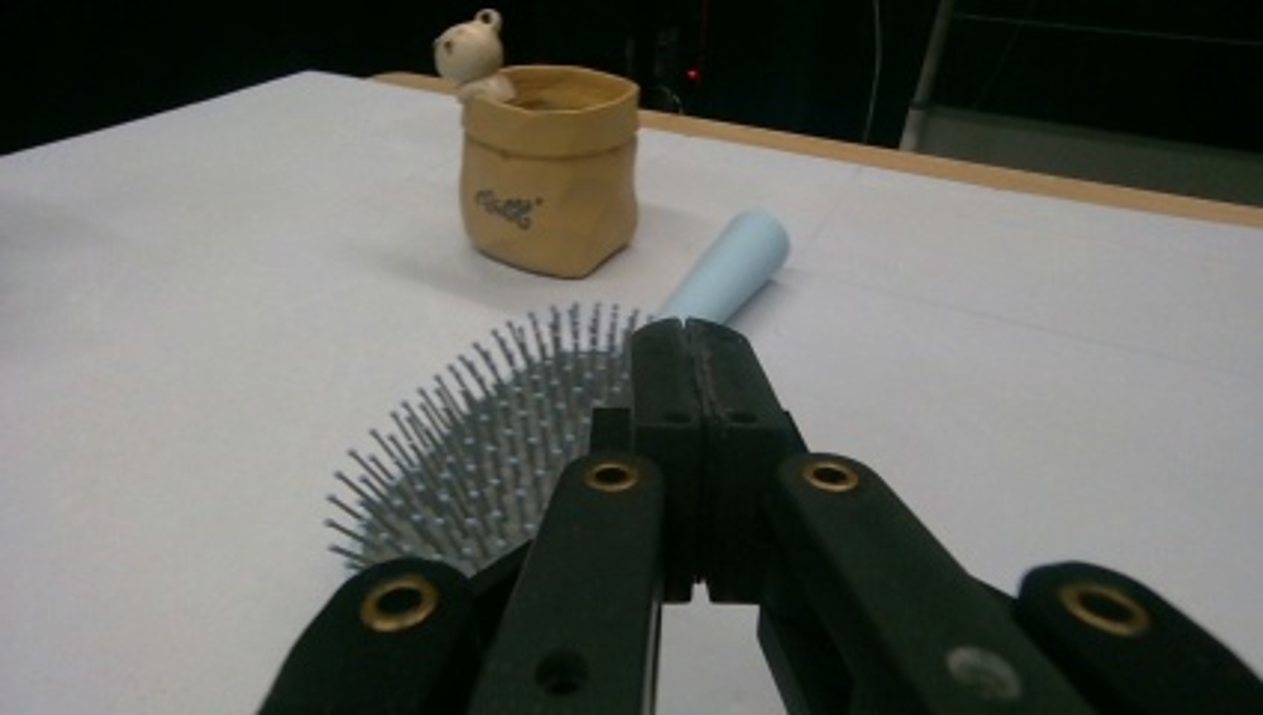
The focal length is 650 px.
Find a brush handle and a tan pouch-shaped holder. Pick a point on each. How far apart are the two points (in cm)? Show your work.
Brush handle: at (749, 251), depth: about 26.8 cm
Tan pouch-shaped holder: at (549, 141), depth: about 25.8 cm
Difference across the image: about 9.2 cm
Depth difference = 26.8 - 25.8 = 1.0 cm
Straight-line distance = sqrt(difference across the image^2 + depth difference^2) = sqrt(9.2^2 + 1.0^2) = 9.3 cm
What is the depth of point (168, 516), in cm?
19.0
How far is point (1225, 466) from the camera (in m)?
0.20
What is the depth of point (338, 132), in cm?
46.5
